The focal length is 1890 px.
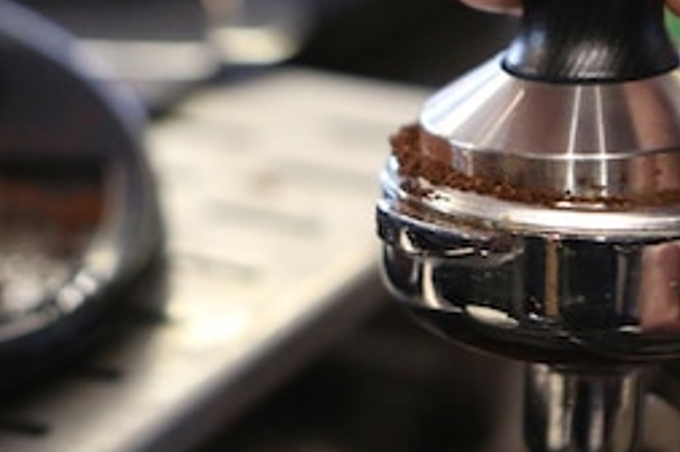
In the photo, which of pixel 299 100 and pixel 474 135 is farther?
pixel 299 100

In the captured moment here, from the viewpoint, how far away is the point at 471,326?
1.33 ft

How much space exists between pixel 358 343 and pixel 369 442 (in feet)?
0.12

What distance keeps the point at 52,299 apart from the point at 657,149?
21 cm

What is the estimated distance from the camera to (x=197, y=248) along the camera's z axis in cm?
64

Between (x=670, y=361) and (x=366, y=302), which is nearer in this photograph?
(x=670, y=361)

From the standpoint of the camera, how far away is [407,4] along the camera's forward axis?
128 centimetres

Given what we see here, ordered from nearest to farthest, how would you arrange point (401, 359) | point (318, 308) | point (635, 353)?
point (635, 353) → point (318, 308) → point (401, 359)

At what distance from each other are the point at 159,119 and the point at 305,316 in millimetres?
210

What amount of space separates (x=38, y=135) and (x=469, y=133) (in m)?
0.26

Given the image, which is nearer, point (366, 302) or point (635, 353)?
point (635, 353)

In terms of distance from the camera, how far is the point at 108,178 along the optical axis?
62 centimetres

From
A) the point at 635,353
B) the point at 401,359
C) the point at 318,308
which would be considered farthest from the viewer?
the point at 401,359

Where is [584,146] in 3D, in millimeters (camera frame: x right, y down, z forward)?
(51, -17, 402)

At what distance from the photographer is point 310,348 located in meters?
0.60

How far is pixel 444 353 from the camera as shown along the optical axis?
70cm

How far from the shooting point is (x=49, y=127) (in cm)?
64

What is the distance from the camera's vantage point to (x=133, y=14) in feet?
3.20

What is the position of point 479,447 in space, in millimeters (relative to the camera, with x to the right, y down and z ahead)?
(52, 84, 719)

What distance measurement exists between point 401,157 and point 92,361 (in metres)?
0.17

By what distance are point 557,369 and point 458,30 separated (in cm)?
90

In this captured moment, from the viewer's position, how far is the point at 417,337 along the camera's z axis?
0.70 m

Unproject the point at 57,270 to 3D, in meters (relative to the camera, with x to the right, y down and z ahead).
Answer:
(-0.09, 0.01, 0.59)
